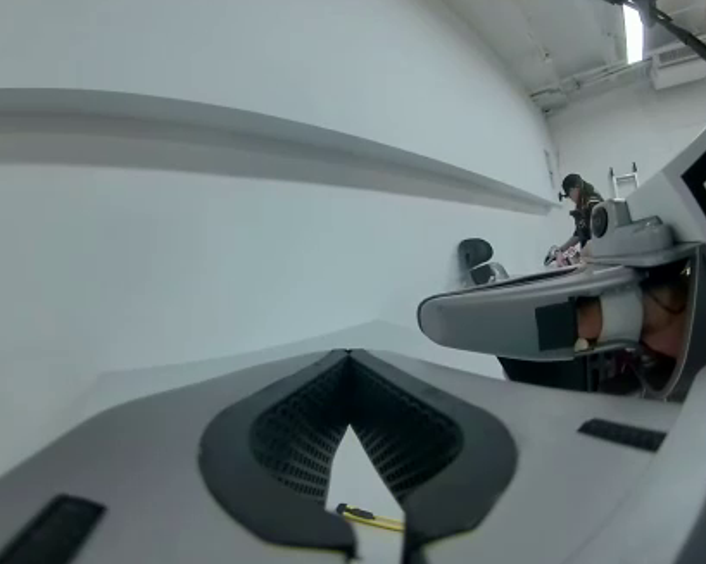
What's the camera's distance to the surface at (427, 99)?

42.3 inches

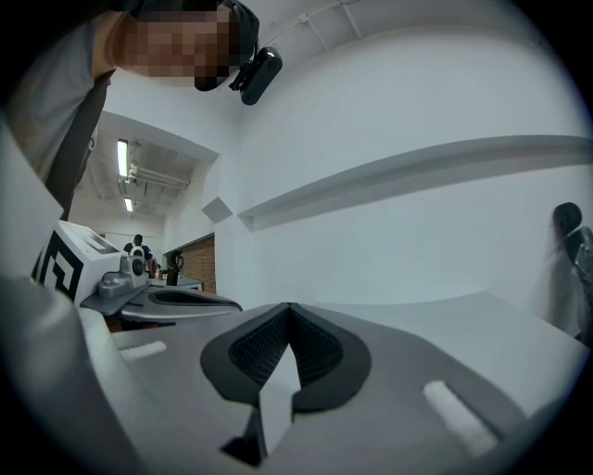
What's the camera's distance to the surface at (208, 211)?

51.2 inches

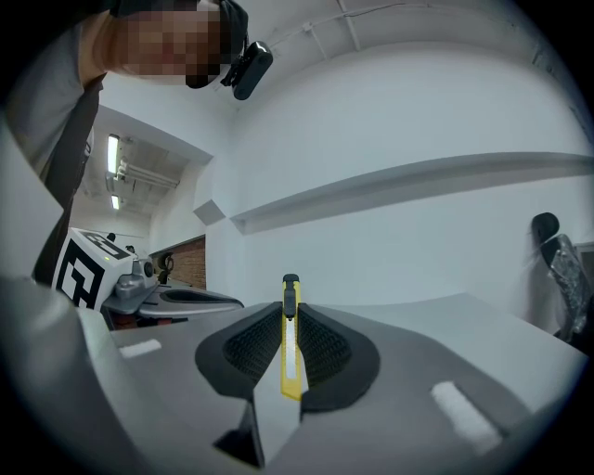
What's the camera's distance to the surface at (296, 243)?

38.8 inches

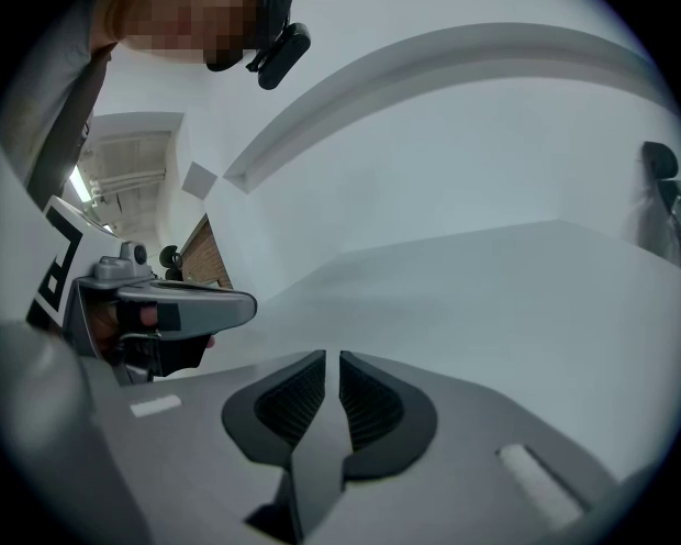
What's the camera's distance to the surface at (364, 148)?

23.0 inches

